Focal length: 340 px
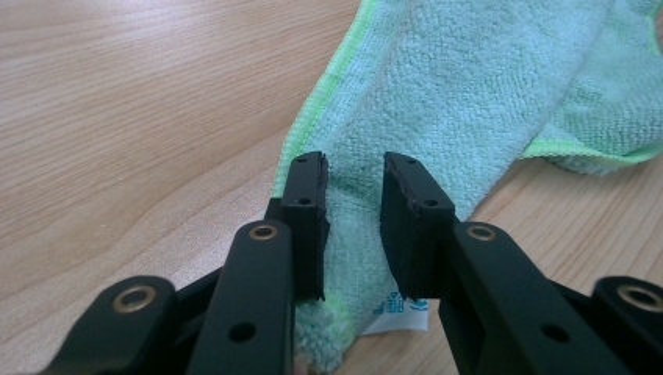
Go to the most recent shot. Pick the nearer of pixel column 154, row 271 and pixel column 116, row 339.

Pixel column 116, row 339

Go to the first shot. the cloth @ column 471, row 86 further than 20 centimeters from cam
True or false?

False

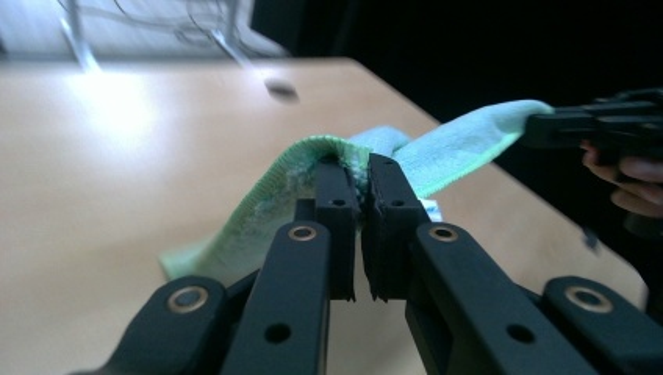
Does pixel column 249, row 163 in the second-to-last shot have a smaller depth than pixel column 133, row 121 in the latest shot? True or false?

True

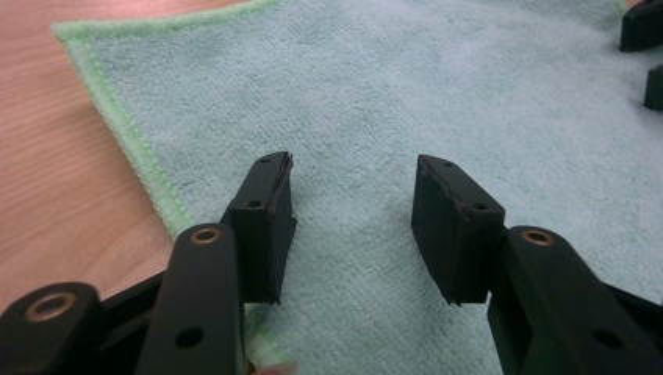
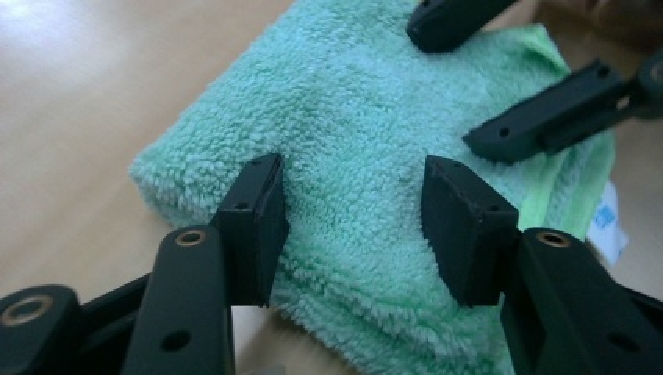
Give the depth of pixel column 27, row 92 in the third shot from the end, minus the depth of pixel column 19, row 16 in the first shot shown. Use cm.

18.3 centimeters

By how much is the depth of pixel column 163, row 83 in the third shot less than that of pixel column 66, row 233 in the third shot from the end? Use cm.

12.4 centimeters

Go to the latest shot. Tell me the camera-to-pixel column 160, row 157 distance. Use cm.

9.0 centimeters

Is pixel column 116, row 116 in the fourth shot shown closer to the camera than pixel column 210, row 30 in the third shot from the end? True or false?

True

